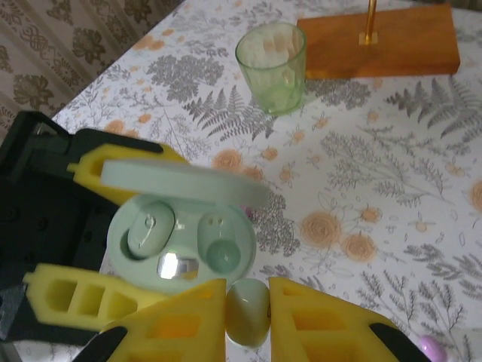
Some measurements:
the seated mint bud at (147,230) span across (cm):
1.5
foreground pick, the tiny lilac-purple plastic earbud at (431,348) vs the empty socket at (223,255):
empty socket
the tiny pale whitish plastic earbud at (248,317) vs the floral tabletop at (392,188) closest:
tiny pale whitish plastic earbud
the mint-green oval plastic charging case at (132,260) distance from lens (cm):
11.4
the seated mint bud at (147,230) len (cm):
2.3
